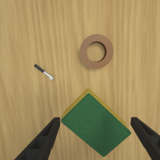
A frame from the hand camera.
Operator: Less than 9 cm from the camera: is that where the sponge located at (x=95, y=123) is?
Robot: No.
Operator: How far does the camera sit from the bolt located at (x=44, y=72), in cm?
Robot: Roughly 20.3 cm.
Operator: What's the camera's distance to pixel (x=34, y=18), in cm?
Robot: Roughly 19.3 cm.
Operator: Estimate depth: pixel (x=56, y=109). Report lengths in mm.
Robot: Roughly 225 mm.
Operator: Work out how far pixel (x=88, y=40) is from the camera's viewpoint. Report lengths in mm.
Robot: Roughly 179 mm.
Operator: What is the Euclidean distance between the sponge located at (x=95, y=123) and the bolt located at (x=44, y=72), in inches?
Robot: Roughly 4.7 in.
